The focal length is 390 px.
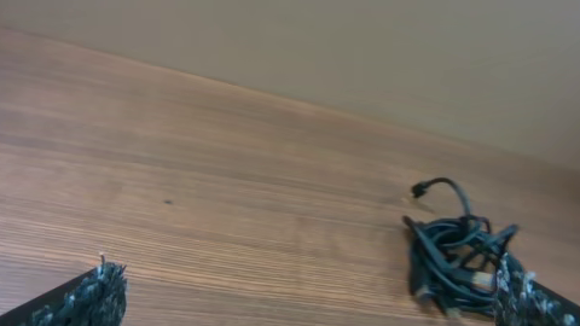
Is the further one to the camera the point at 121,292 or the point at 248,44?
the point at 248,44

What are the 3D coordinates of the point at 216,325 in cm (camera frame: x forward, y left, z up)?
(27.3, 4.9, -11.0)

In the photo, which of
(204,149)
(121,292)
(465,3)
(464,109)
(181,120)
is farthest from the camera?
(464,109)

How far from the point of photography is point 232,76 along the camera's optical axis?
23.83 inches

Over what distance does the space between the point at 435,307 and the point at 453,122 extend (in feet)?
1.328

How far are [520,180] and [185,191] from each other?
0.519m

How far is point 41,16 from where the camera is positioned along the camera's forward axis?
1.815 ft

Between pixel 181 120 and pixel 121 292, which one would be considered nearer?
pixel 121 292

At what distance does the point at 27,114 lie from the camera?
1.342 feet

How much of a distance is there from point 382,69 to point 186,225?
40.1cm

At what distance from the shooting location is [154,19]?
55.7cm

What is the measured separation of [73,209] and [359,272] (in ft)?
0.799

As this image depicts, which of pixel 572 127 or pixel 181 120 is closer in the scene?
pixel 181 120

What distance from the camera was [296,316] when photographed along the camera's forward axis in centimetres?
29.5

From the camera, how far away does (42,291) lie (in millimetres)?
262

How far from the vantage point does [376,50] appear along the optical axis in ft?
1.916

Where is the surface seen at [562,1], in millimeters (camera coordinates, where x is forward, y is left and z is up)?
(544, -405, 240)

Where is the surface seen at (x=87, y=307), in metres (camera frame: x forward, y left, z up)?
(0.083, 0.041, -0.029)

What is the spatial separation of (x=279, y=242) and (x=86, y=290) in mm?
277

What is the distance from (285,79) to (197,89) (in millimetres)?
136

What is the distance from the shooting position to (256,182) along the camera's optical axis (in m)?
0.418

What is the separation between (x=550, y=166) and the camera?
2.279 feet

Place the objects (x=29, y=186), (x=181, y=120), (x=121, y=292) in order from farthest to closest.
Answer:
1. (x=181, y=120)
2. (x=29, y=186)
3. (x=121, y=292)
